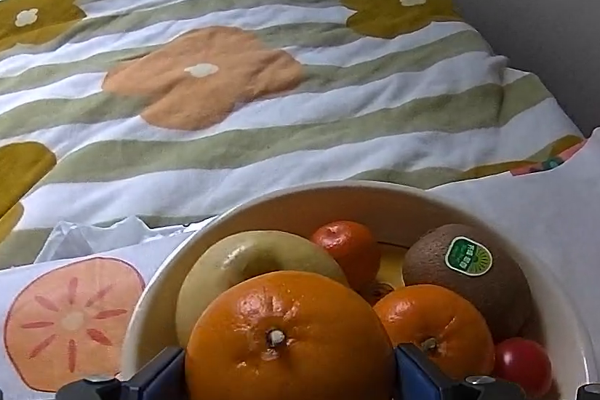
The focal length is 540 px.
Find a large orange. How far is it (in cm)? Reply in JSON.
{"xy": [290, 358], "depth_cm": 12.6}
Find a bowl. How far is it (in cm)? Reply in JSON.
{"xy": [399, 213], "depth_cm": 28.3}
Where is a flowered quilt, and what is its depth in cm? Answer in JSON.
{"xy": [181, 89], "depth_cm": 74.9}
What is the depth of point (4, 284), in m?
0.284
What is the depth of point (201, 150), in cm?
66.2
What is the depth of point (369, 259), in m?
0.260
